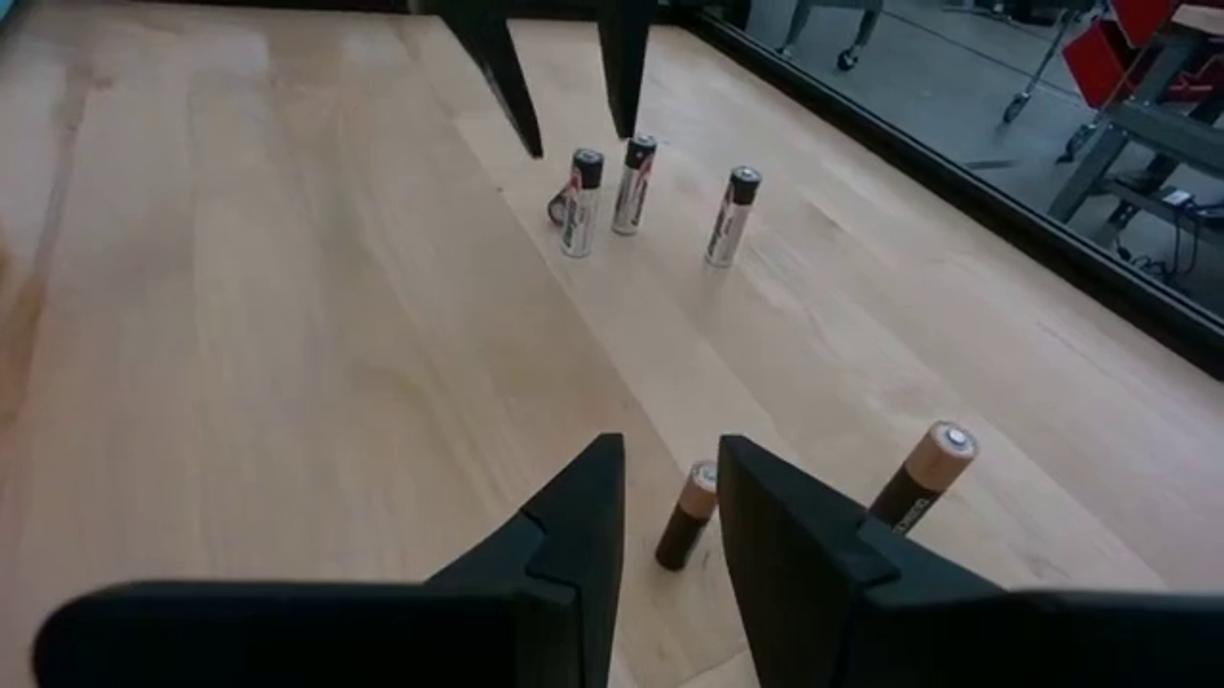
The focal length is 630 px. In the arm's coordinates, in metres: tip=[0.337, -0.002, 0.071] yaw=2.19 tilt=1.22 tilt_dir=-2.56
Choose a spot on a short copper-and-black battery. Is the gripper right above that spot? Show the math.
Short copper-and-black battery: pixel (683, 516)
Where the gripper would land: (623, 652)
Gap right in the image ≈ 0.013 m
Gap up in the image ≈ 0.025 m
Image right, in the arm's axes = (cos(yaw), sin(yaw)) = (cos(2.19), sin(2.19)) = (-0.580, 0.814)
Image up, in the arm's axes = (-sin(yaw), cos(yaw)) = (-0.814, -0.580)
Move = gap right × image right + gap up × image up = 0.013 × (-0.580, 0.814) + 0.025 × (-0.814, -0.580) = (-0.028, -0.004) m
New position = tip + move = (0.337, -0.002) + (-0.028, -0.004) = (0.309, -0.006) m
Length of the move = √((-0.028)² + (-0.004)²) = 0.028 m
Lined up (within 0.02 m)? 0.028 ≥ 0.02, so no
